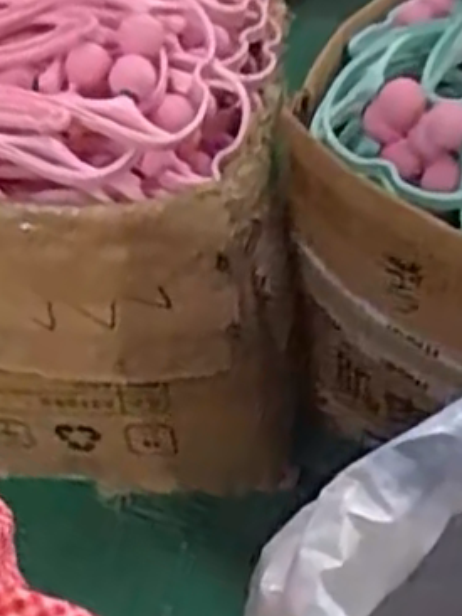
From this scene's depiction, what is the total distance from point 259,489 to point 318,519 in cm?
56.4

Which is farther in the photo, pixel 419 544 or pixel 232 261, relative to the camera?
pixel 232 261

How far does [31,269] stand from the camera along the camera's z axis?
95.2 centimetres

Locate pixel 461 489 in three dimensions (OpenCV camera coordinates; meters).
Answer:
(0.143, 0.113, 0.646)

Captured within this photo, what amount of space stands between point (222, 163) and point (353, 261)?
15.8cm

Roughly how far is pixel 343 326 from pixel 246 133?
8.91 inches

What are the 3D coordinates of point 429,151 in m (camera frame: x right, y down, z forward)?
(0.181, -0.143, 0.924)

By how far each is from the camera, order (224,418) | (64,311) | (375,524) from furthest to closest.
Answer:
(224,418) > (64,311) > (375,524)

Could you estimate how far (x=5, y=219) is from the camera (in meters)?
0.931

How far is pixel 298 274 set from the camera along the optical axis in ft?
3.575

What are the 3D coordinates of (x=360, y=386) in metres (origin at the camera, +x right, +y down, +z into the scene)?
(0.141, 0.085, 1.119)

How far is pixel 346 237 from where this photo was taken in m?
0.977

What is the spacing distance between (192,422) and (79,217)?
0.295 meters

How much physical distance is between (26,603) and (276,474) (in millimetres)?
871

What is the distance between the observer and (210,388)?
1076mm

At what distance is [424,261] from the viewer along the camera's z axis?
0.892 m

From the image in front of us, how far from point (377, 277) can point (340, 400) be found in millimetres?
246

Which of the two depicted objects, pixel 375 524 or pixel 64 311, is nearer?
pixel 375 524

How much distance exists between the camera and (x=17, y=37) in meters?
0.988

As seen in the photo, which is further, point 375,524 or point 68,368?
point 68,368

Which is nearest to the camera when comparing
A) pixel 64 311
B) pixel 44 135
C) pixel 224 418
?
pixel 44 135

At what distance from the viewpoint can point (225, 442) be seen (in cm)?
113.1

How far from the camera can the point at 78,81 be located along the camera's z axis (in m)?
0.981
